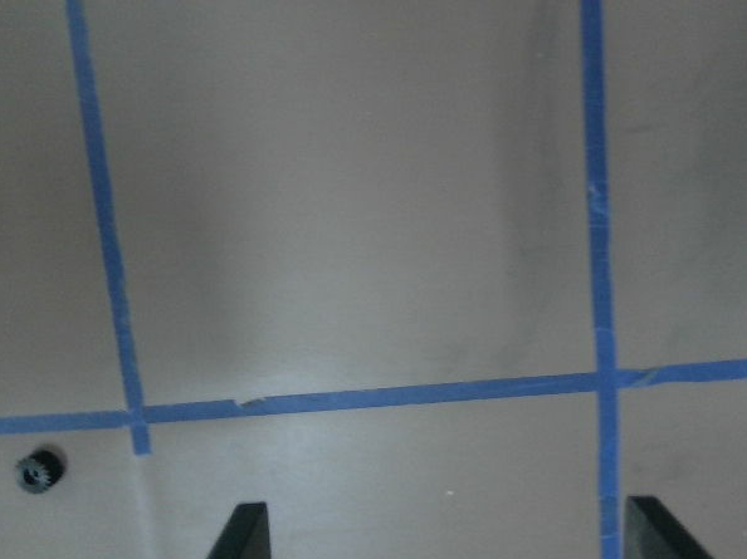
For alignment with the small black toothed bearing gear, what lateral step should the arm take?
0.21 meters left
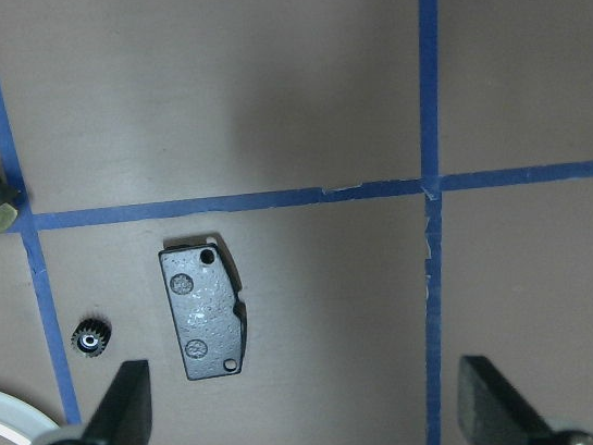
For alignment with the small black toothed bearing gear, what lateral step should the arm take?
0.12 meters left
